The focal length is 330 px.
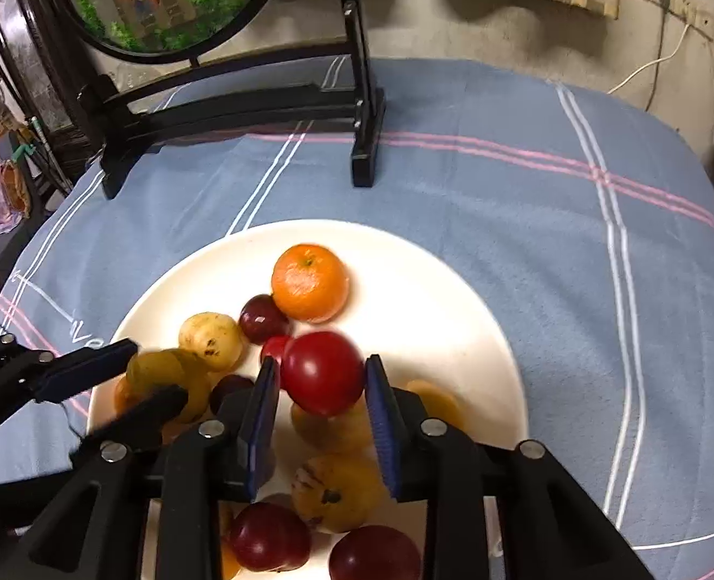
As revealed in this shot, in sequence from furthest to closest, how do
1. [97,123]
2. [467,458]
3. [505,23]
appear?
[505,23]
[97,123]
[467,458]

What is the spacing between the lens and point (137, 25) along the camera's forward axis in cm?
20.0

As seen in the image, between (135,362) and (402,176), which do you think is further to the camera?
(402,176)

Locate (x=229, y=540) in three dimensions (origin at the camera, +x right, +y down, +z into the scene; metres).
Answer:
(-0.057, 0.121, 0.117)

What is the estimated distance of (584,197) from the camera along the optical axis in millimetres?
218

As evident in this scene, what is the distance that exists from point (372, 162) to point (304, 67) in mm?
270

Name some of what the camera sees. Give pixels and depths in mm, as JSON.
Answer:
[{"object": "orange mandarin", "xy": [308, 282], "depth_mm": 178}, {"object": "red tomato", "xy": [322, 371], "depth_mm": 102}, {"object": "yellow-green fruit", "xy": [164, 371], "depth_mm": 130}, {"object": "black stand", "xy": [241, 111], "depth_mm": 301}, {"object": "white plate", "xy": [436, 318], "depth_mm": 178}]

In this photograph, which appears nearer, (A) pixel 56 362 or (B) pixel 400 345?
(A) pixel 56 362

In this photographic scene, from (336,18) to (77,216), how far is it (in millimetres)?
793

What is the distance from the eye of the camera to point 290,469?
158 millimetres

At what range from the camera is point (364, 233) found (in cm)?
19.9

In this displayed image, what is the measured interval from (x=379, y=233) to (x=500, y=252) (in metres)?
0.086

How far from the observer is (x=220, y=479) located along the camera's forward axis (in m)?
0.063

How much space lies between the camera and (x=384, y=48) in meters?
0.749

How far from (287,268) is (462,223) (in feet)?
0.426

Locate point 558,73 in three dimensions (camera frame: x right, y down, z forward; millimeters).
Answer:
(563, -568, 634)

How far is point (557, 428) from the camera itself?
0.150m

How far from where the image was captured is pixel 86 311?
23.3 centimetres
